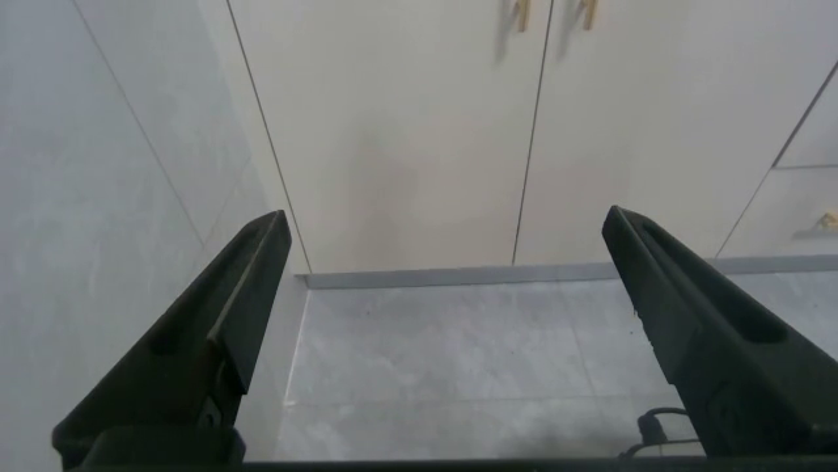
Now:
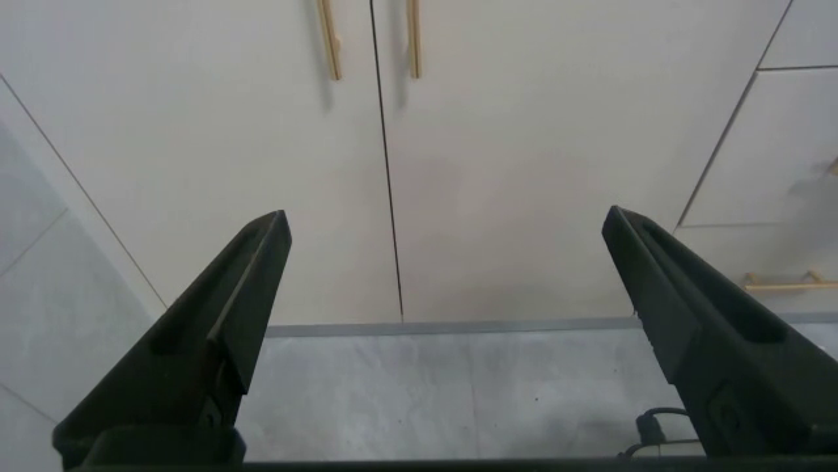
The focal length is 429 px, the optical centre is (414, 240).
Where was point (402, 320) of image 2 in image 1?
[513, 257]
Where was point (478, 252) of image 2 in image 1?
[592, 189]
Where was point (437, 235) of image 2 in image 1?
[562, 173]
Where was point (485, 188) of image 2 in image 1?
[610, 129]
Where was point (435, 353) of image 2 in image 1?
[532, 291]
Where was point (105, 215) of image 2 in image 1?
[285, 157]
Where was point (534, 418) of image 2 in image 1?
[628, 340]
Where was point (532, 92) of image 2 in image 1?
[665, 44]
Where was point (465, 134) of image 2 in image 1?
[605, 81]
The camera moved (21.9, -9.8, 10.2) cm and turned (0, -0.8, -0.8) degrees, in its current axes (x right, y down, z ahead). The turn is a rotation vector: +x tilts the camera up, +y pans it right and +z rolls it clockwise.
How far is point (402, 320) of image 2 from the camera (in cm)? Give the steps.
Same point in image 1: (513, 257)
Lens distortion: small
Corrected for the turn = (513, 257) rotated by (0, 0.8, 0.8) degrees = (519, 258)
Parallax in x = 519 - 402 = 117 px
Pixels from centre = 519 - 414 = 105 px
Depth = (focal length * move right - pixels from centre * move ahead) / parallax = (429 * 21.9 - 105 * 10.2) / 117 = (9395.1 - 1071) / 117 = 8324.1 / 117 = 71.1 cm
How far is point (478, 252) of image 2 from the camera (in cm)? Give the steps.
Same point in image 1: (592, 189)
Lens distortion: small
Corrected for the turn = (592, 189) rotated by (0, 0.8, 0.8) degrees = (600, 191)
Parallax in x = 600 - 478 = 122 px
Pixels from centre = 600 - 414 = 186 px
Depth = (focal length * move right - pixels from centre * move ahead) / parallax = (429 * 21.9 - 186 * 10.2) / 122 = (9395.1 - 1897.2) / 122 = 7497.9 / 122 = 61.5 cm
